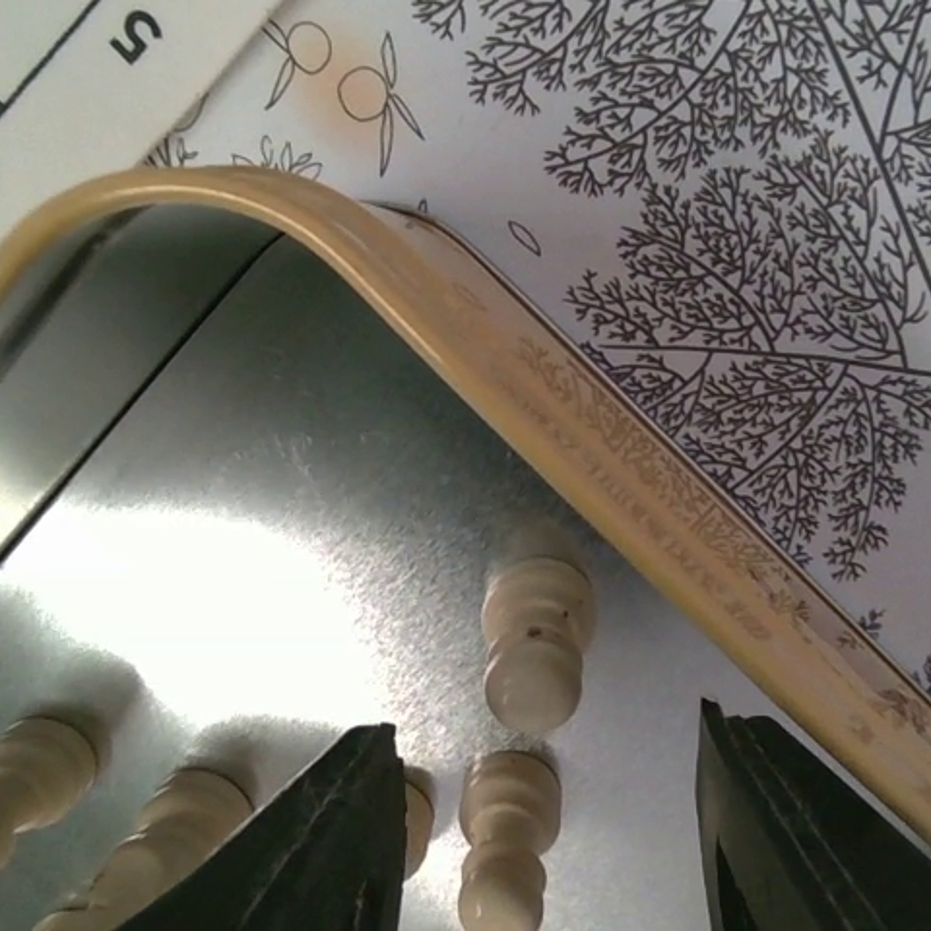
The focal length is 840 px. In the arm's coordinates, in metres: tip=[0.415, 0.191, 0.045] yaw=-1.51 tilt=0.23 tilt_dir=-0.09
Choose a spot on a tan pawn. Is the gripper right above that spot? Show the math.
Tan pawn: pixel (511, 790)
Where the gripper would land: (568, 749)
Error right in the image ≈ -0.009 m
Error up in the image ≈ -0.019 m
Image right, in the arm's axes = (cos(yaw), sin(yaw)) = (cos(-1.51), sin(-1.51)) = (0.061, -0.998)
Image up, in the arm's axes = (-sin(yaw), cos(yaw)) = (0.998, 0.061)
Move = error right · image right + error up · image up = -0.009 · (0.061, -0.998) + (-0.019) · (0.998, 0.061) = (-0.020, 0.008) m
New position = tip + move = (0.415, 0.191) + (-0.020, 0.008) = (0.395, 0.199) m
Distance to move = √((-0.020)² + 0.008²) = 0.022 m
Lined up (within 0.02 m)? 0.022 ≥ 0.02, so no
